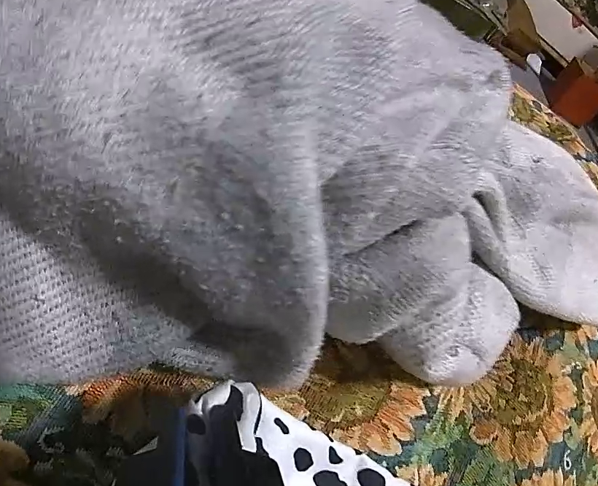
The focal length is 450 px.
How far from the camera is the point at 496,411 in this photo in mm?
206

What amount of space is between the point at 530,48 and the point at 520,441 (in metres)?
2.045

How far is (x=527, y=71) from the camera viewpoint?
1.722 metres

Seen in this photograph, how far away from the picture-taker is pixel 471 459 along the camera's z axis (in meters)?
0.191

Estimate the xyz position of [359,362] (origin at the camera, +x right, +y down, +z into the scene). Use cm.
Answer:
(2.8, 5.2, 19.4)

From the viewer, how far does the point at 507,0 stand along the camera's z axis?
1.645 meters

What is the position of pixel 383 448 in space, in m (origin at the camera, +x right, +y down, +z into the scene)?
(0.041, 0.087, 0.180)

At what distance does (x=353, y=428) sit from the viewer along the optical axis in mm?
180

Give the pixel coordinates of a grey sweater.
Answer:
[128,169]

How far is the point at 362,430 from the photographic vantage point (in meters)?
0.181

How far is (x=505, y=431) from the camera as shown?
0.664ft

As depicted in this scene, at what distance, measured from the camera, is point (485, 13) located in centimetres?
158.4
